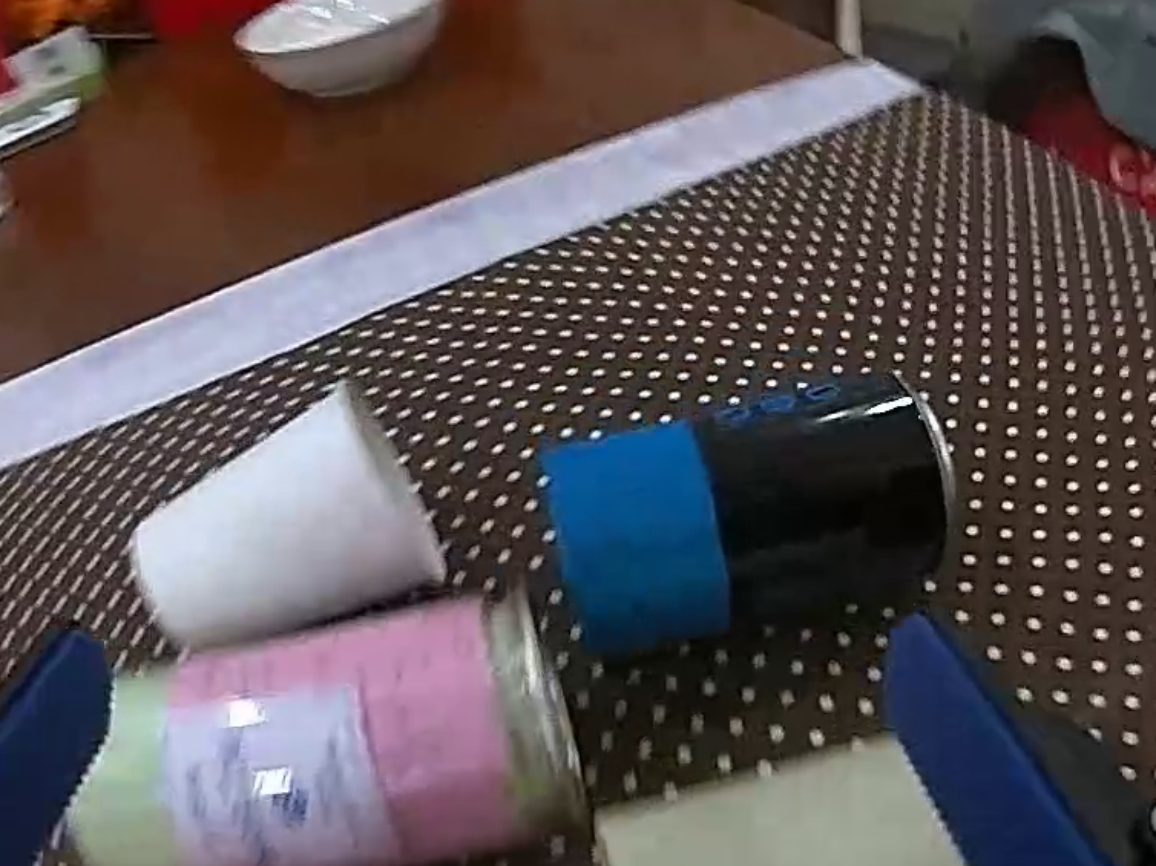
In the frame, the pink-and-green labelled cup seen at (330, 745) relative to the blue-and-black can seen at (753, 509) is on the left.
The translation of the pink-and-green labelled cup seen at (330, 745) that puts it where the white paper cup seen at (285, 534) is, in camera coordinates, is 23 mm to the left, 39 mm up and 66 mm forward.
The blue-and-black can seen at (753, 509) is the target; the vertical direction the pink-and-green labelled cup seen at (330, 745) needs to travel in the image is up.
